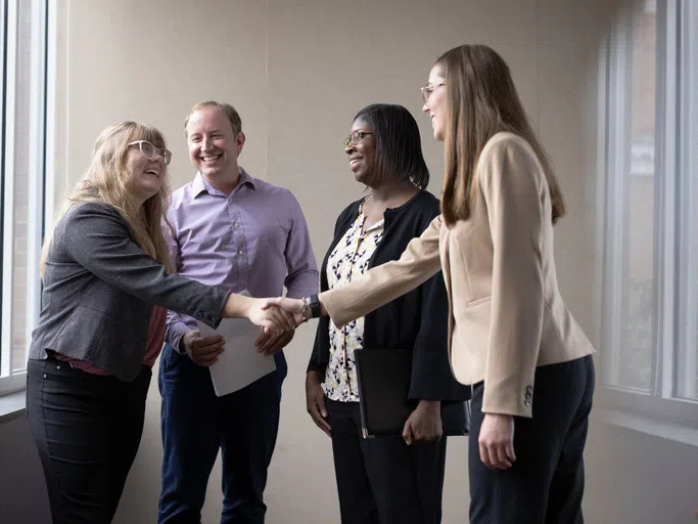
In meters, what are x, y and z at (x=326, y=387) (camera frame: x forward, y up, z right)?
(2.38, -0.36, -0.06)

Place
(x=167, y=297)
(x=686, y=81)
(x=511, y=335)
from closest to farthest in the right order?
(x=511, y=335)
(x=167, y=297)
(x=686, y=81)

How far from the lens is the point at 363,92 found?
3.91 metres

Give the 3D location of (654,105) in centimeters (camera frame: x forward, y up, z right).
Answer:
(318, 59, 117)

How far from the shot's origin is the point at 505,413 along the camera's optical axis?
1.47 m

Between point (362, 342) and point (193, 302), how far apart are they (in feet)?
1.58

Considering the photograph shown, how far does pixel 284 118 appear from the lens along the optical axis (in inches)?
153

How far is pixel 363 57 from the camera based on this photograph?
3.92m

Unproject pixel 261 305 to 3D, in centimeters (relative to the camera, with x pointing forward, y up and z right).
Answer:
(238, -13, -25)

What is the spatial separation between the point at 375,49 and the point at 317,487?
2.08 m

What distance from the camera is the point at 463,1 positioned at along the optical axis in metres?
3.95

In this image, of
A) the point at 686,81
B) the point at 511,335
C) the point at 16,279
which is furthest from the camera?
the point at 16,279

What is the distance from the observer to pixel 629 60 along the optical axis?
3.56 metres

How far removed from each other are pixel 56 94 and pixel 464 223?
2745mm

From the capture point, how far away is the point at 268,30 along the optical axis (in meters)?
3.88

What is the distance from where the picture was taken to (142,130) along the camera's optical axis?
7.83 ft

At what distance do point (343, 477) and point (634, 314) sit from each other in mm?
1673

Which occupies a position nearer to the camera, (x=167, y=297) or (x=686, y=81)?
(x=167, y=297)

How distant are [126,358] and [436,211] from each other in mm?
916

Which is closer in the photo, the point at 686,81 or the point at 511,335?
the point at 511,335

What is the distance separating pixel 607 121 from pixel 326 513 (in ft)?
7.28

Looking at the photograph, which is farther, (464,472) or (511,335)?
(464,472)

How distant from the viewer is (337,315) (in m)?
2.17
